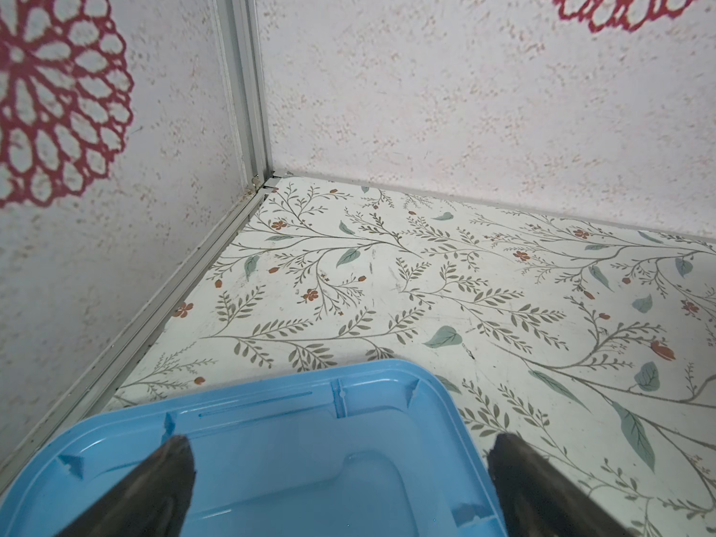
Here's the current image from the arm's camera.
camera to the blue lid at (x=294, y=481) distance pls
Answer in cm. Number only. 17.7
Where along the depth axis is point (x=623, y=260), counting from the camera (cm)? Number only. 34.2
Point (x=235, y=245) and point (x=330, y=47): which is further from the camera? point (x=330, y=47)
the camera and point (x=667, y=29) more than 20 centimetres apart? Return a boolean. True
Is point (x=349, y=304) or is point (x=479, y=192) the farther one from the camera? point (x=479, y=192)
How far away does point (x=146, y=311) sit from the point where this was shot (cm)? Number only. 31.3
